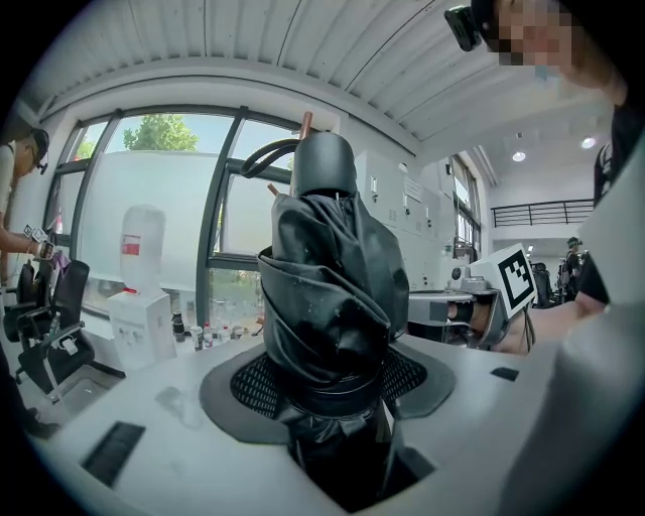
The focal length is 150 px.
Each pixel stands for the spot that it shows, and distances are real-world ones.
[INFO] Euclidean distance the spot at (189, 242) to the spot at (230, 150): 0.858 metres
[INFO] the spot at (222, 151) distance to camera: 0.994 metres
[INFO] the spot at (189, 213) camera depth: 0.986 metres
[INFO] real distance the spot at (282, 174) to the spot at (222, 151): 0.573 metres
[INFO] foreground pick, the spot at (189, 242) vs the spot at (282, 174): the spot at (189, 242)
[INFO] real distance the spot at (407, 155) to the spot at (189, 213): 2.496 metres
